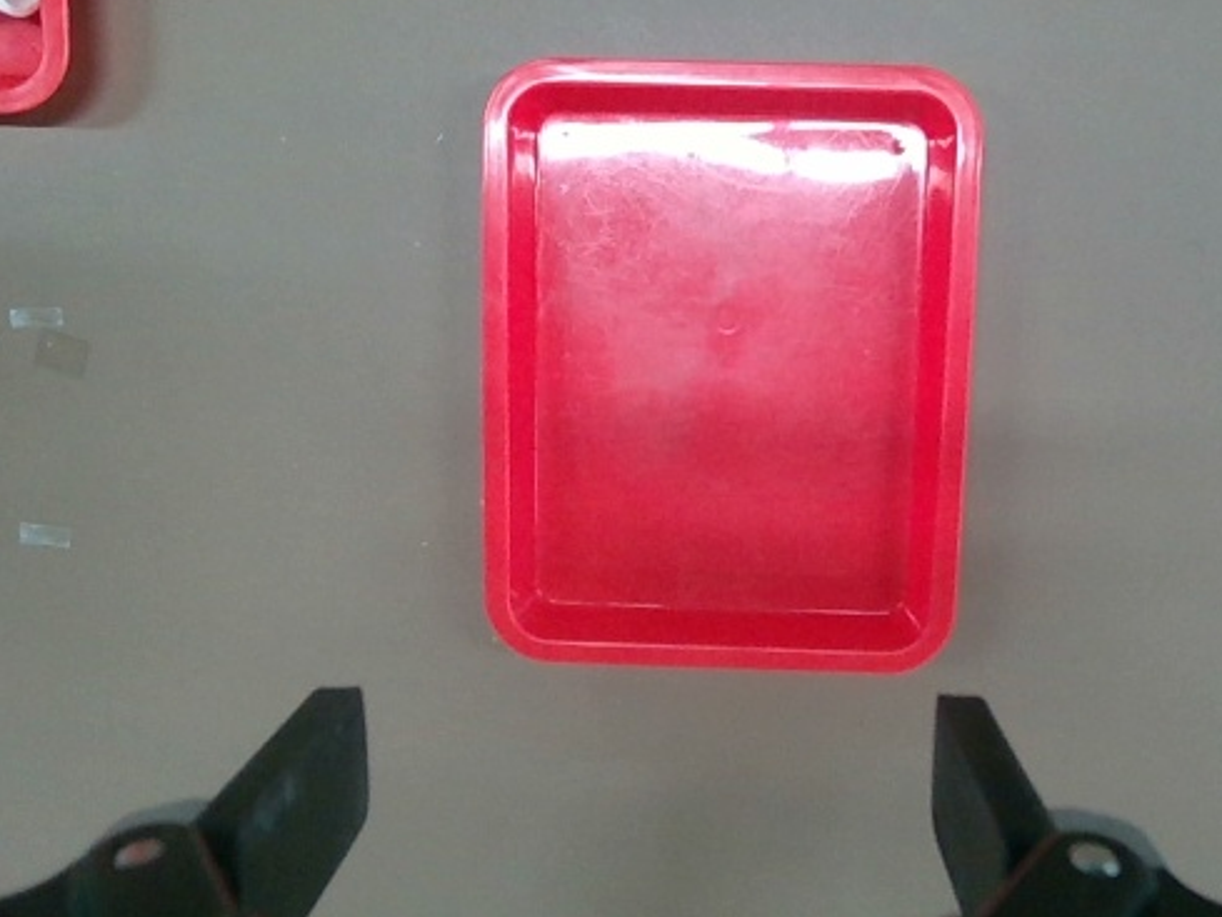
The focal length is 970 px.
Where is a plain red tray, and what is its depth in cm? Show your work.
Position in the image: (730, 248)
Endpoints: (723, 665), (735, 66)
Size in the image = √((735 − 723)² + (665 − 66)²) = 599 px
Actual size ≈ 32.9 cm
Depth = focal length × actual size ÷ size in the image = 970 × 32.9 ÷ 599 = 53.3 cm
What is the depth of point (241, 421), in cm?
56.6
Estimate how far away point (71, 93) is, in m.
0.544
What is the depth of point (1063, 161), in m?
0.535
